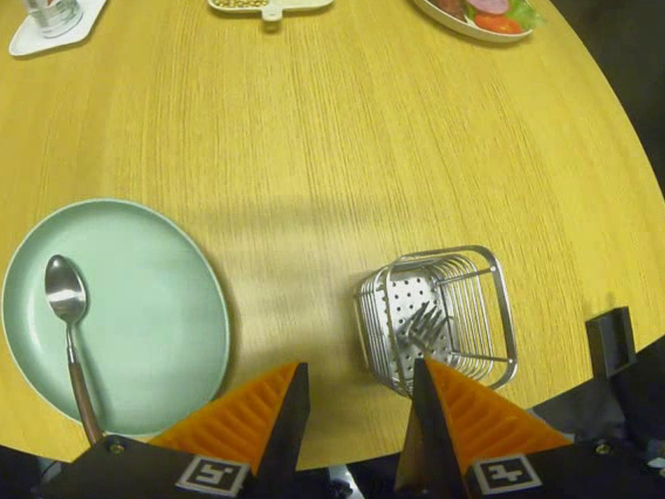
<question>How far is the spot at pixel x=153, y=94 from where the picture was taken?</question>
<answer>0.311 m.</answer>
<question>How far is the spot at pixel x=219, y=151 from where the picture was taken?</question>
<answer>0.314 m.</answer>
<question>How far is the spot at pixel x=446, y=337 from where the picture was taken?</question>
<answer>0.302 m.</answer>
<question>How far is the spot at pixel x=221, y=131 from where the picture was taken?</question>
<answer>0.319 m.</answer>
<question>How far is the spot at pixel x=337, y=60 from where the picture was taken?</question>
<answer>0.364 m.</answer>
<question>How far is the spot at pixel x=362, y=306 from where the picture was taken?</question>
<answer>0.291 m.</answer>
